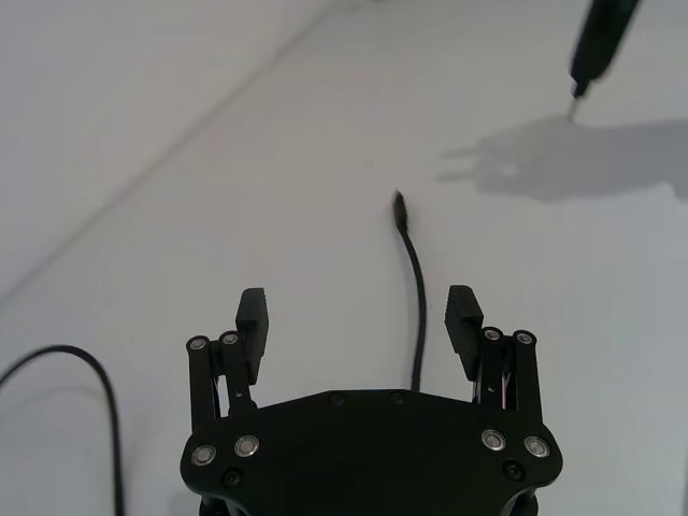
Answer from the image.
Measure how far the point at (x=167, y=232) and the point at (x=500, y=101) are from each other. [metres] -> 0.306 m.
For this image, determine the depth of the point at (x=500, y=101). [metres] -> 0.354 m.
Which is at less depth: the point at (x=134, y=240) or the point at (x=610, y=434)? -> The point at (x=610, y=434).
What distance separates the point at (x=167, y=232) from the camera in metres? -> 0.366 m.
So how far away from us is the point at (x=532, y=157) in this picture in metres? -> 0.301 m.
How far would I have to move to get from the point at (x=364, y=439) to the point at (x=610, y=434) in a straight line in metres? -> 0.139 m.
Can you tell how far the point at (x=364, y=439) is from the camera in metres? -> 0.100 m.
